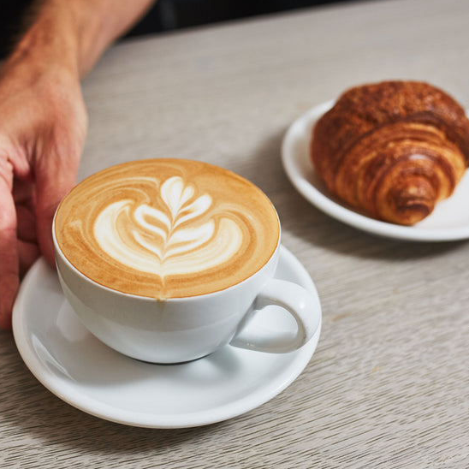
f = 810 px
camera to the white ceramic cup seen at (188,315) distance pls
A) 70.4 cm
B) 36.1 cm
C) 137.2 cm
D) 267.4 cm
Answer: B) 36.1 cm
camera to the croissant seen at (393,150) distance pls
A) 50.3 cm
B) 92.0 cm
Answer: A) 50.3 cm
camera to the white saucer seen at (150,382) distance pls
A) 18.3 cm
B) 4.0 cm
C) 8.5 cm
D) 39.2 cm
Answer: D) 39.2 cm
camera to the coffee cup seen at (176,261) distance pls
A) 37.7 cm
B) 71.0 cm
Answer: A) 37.7 cm
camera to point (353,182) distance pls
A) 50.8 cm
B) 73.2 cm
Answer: A) 50.8 cm
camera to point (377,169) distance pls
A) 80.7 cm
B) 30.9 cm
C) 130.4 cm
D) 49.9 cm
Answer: D) 49.9 cm
